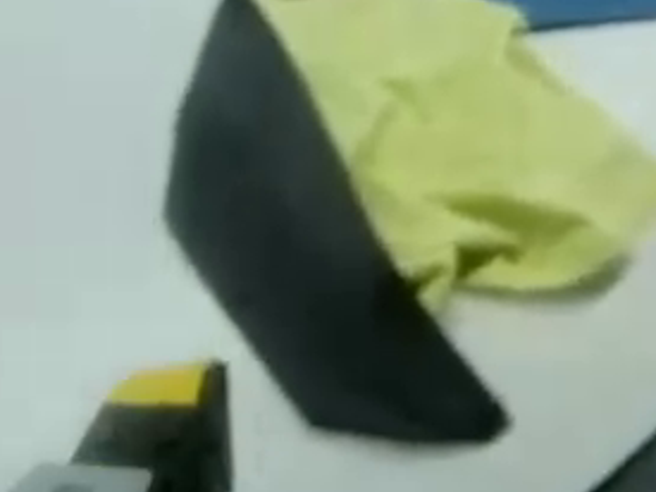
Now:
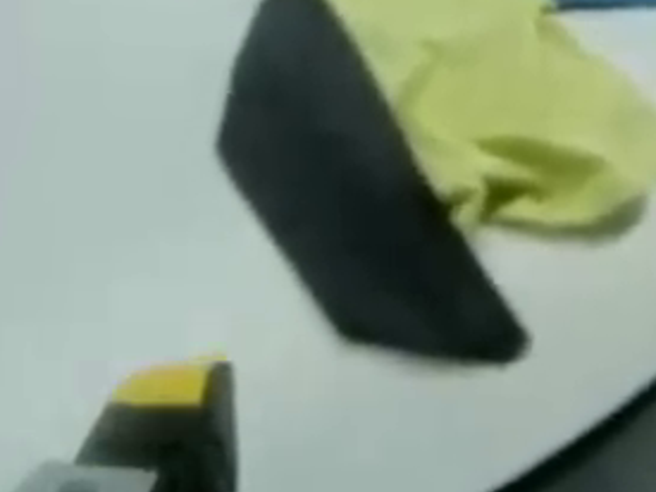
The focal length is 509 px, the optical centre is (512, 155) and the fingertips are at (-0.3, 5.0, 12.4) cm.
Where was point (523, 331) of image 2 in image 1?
[501, 407]
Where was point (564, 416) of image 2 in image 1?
out of view
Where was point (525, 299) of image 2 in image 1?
[502, 373]
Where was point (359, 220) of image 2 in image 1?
[317, 299]
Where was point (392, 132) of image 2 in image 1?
[351, 192]
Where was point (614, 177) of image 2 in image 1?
[592, 234]
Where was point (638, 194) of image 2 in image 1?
[618, 252]
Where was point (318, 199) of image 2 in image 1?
[273, 271]
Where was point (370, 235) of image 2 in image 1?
[331, 315]
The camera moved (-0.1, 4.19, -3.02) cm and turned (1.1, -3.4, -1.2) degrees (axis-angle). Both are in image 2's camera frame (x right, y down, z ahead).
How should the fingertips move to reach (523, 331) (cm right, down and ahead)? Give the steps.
Match in image 1: (501, 407)
Lens distortion: too large to triangulate
Depth ≈ 27.8 cm
Right of the camera ≈ 0.6 cm
Down from the camera ≈ 10.0 cm
From the fingertips = (right, down, depth) - fingertips = (0.6, 10.0, 27.8) - (-0.3, 5.0, 12.4) = (0.9, 5.0, 15.4) cm
Between the fingers? no
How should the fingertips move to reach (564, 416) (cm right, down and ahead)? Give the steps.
Match in image 1: out of view, so can't triangulate
Depth ≈ 25.5 cm
Right of the camera ≈ 2.9 cm
Down from the camera ≈ 14.5 cm
From the fingertips = (right, down, depth) - fingertips = (2.9, 14.5, 25.5) - (-0.3, 5.0, 12.4) = (3.2, 9.5, 13.1) cm
Between the fingers? no
